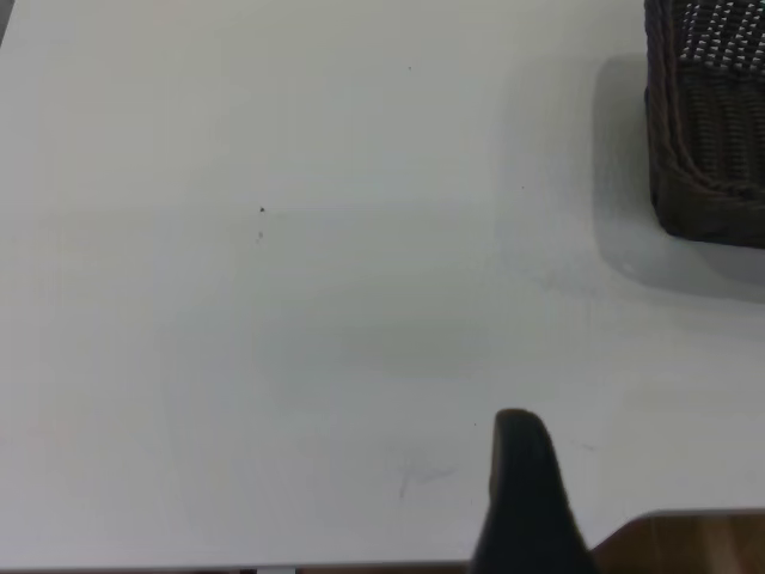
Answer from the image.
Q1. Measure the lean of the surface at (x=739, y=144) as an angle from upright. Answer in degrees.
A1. 88°

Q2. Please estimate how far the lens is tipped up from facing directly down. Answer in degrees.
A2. 29°

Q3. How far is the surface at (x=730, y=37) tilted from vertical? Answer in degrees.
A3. 7°

